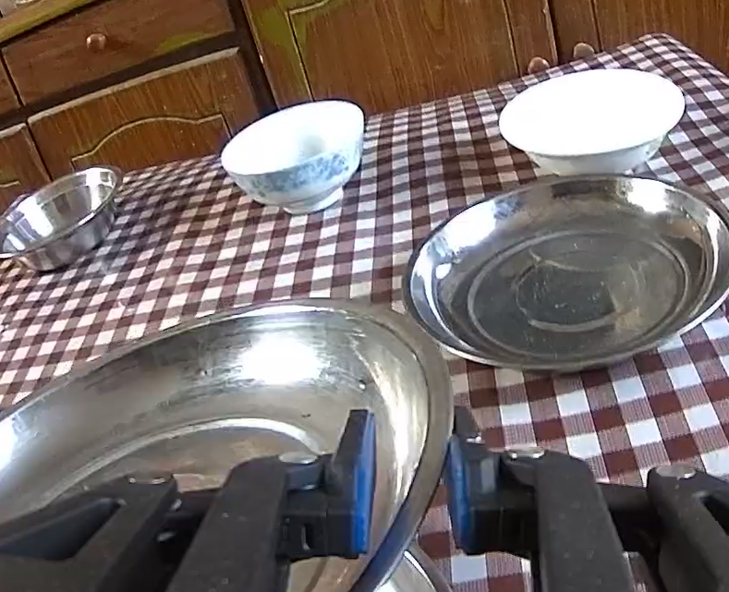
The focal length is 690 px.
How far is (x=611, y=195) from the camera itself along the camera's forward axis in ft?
1.502

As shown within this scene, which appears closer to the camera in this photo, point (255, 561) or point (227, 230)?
point (255, 561)

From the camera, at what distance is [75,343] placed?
53.3cm

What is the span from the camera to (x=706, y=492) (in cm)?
7.9

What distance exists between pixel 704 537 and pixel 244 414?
14.9cm

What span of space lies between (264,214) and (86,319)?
18.7cm

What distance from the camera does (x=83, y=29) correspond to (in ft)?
2.762

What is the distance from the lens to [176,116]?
0.910m

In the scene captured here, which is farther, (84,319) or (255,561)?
(84,319)

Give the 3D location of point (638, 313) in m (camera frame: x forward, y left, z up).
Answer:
(0.378, -0.159, -0.011)

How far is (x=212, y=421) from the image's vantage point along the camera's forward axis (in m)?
0.200

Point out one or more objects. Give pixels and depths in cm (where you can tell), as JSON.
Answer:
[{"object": "small stainless-steel bowl", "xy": [55, 218]}, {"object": "shallow plain white bowl", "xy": [591, 121], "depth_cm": 53.9}]

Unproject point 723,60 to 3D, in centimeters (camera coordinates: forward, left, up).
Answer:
(75.7, -45.8, 29.8)

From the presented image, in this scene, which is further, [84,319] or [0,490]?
[84,319]

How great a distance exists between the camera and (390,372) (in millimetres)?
167

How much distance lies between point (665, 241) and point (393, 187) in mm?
255

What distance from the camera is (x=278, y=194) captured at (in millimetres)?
562

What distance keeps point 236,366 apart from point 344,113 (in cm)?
44.6
